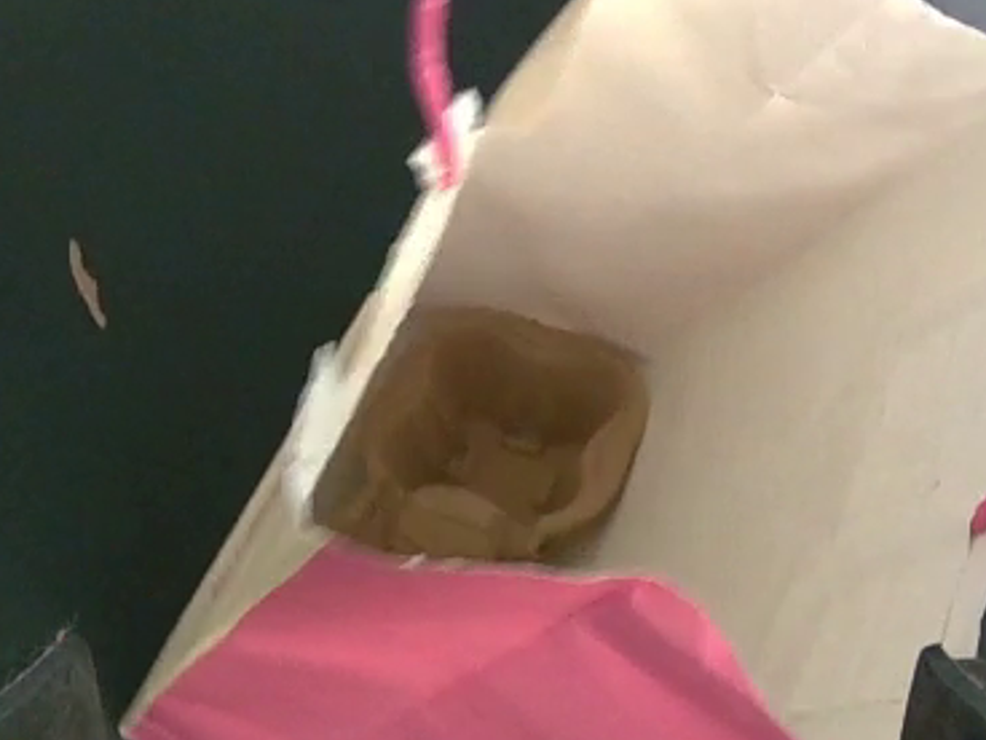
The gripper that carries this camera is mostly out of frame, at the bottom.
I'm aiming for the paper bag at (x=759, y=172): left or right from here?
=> Right, I think.
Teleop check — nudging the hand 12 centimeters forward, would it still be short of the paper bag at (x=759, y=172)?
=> Yep
